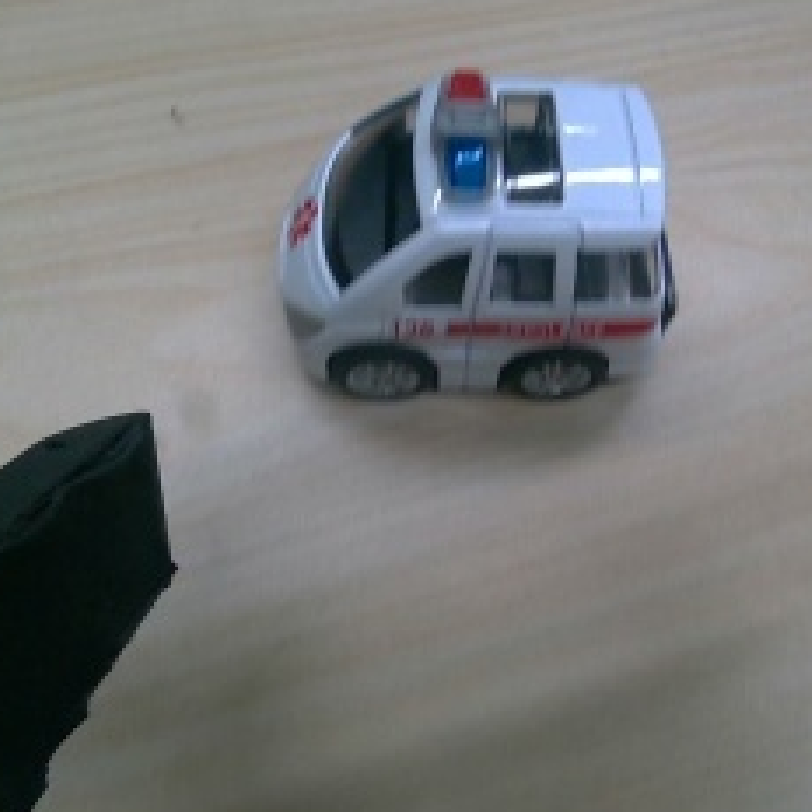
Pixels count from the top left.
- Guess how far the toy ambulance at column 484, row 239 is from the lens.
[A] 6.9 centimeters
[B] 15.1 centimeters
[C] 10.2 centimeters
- [C]
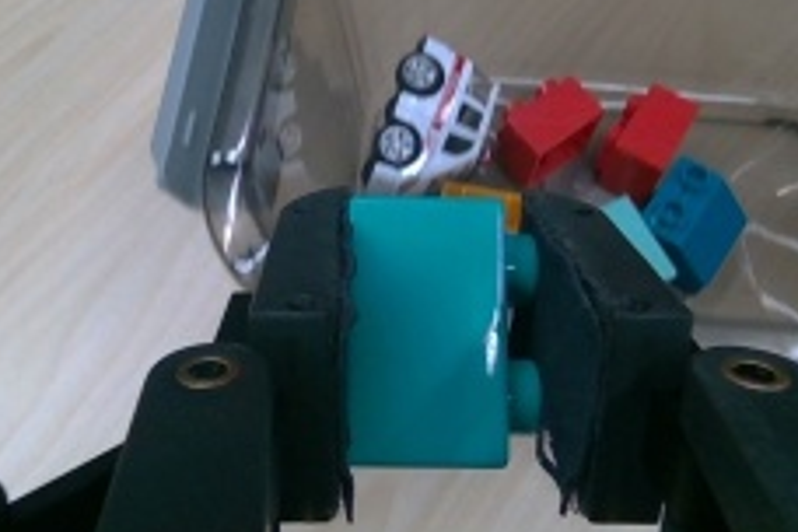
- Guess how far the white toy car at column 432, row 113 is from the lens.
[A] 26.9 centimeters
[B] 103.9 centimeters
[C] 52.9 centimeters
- [A]
